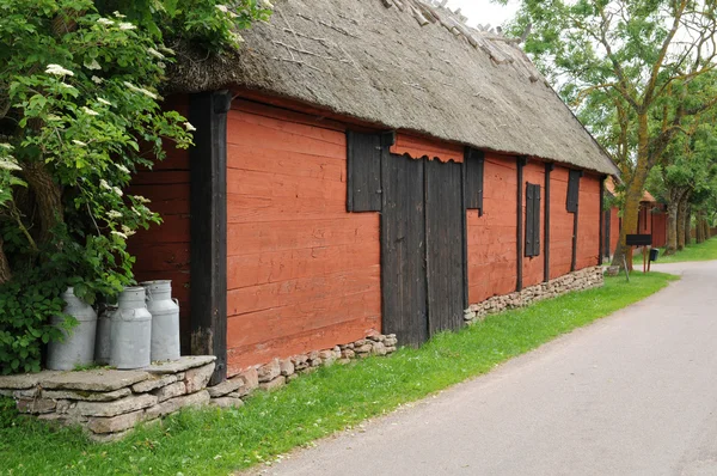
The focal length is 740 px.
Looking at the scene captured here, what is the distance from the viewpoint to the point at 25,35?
15.5ft

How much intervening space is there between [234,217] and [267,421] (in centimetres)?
194

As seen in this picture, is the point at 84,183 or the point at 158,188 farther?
the point at 158,188

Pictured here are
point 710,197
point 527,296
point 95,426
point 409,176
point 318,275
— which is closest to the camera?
point 95,426

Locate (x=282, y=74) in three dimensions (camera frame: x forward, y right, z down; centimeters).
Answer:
(704, -72, -154)

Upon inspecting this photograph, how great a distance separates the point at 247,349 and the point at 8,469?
265 centimetres

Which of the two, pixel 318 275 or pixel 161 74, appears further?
pixel 318 275

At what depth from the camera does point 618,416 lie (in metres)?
6.57

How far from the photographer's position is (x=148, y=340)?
5730 mm

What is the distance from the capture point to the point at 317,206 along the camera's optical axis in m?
8.22

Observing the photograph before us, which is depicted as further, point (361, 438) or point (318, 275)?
point (318, 275)

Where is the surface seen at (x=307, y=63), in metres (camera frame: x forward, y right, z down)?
(7.69, -0.52, -1.80)

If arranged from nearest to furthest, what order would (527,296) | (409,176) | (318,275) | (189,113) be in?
(189,113)
(318,275)
(409,176)
(527,296)

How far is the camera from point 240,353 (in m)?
6.98

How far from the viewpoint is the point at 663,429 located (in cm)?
611

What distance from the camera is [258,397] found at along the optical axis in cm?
675

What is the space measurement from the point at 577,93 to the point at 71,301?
19.3 metres

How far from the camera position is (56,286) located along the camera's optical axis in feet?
18.6

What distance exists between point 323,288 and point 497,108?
22.2 ft

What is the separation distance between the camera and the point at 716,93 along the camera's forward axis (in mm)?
25000

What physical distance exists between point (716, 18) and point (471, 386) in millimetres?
17717

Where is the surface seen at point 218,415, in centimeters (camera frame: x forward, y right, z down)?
(601, -113, 143)

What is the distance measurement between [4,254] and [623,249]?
837 inches
